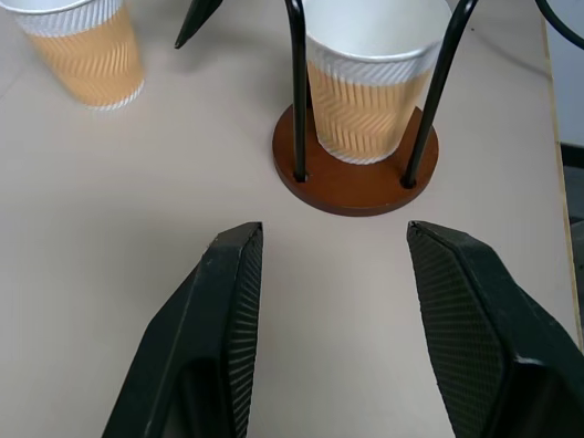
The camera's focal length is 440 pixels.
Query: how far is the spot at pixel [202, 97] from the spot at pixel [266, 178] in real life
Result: 3.5 inches
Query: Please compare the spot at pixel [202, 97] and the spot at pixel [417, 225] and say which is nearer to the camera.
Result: the spot at pixel [417, 225]
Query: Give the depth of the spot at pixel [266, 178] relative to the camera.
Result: 11.0 inches
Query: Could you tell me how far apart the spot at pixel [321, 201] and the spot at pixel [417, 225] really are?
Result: 6.4 inches
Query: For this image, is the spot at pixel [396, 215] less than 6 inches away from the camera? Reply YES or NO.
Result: NO
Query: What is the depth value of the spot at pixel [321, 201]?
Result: 10.3 inches
